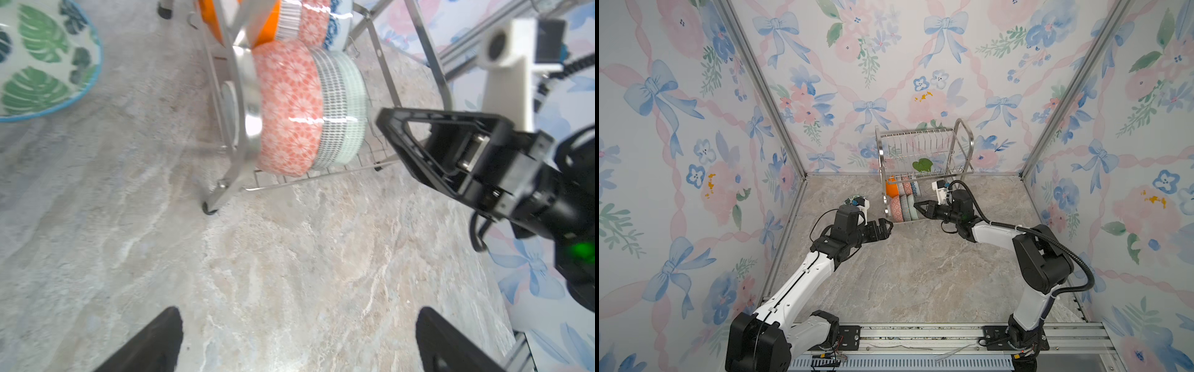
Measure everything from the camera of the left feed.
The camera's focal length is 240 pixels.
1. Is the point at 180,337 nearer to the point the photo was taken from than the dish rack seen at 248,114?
Yes
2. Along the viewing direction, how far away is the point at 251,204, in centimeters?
About 29.4 cm
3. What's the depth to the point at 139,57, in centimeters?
About 26.4 cm
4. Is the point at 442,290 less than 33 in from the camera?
Yes
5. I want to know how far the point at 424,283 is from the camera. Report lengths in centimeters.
About 44.3 cm
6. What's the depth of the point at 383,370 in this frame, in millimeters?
About 342 mm
